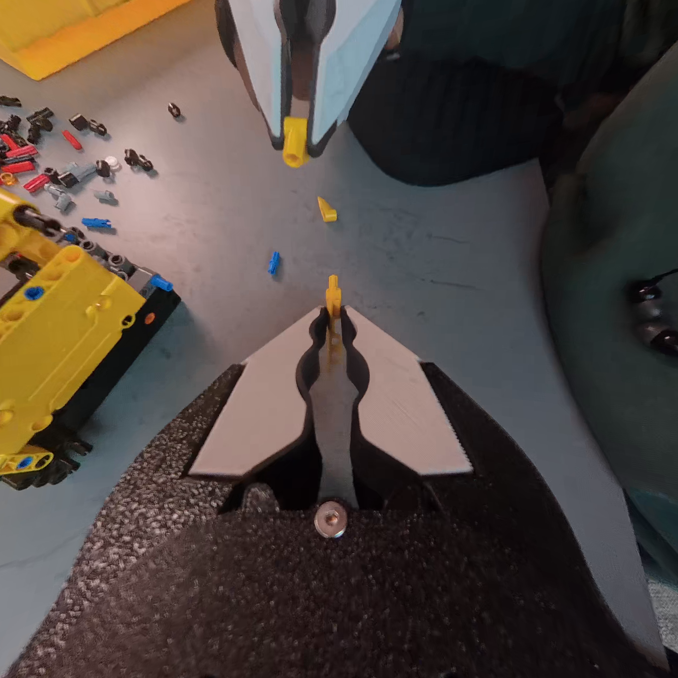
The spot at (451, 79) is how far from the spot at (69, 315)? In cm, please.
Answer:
That's roughly 31.5 centimetres.
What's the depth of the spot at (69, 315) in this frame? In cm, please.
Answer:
That's 10.1 centimetres.
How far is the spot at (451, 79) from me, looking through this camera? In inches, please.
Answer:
That's 9.4 inches.
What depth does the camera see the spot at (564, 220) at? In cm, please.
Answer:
Estimated at 20.4 centimetres.
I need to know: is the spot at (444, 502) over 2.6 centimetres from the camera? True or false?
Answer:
true
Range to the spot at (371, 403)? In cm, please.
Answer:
The spot at (371, 403) sits about 8.2 centimetres away.
